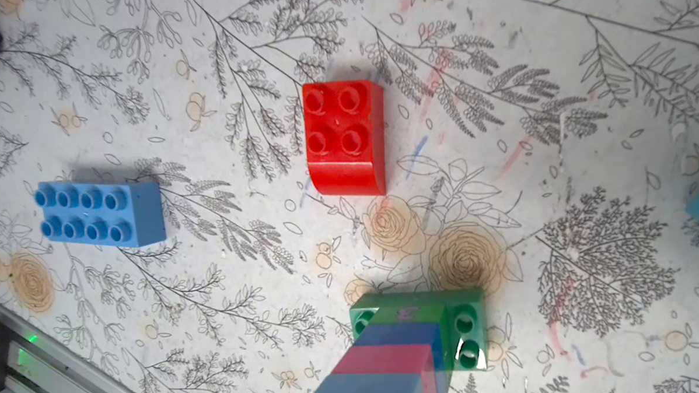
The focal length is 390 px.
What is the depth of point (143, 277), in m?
0.24
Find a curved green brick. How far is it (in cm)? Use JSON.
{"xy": [456, 309], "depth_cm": 17.8}
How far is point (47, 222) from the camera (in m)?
0.22
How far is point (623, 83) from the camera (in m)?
0.16
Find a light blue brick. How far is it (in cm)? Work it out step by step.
Pixel: (94, 214)
Opposite edges: (43, 214), (162, 215)
Size in the image = sqrt((162 - 43)**2 + (215 - 214)**2) = 119 px
Actual size ~ 6.7 cm
Distance from the camera = focal length * actual size / size in the image = 390 * 6.7 / 119 = 22.0 cm
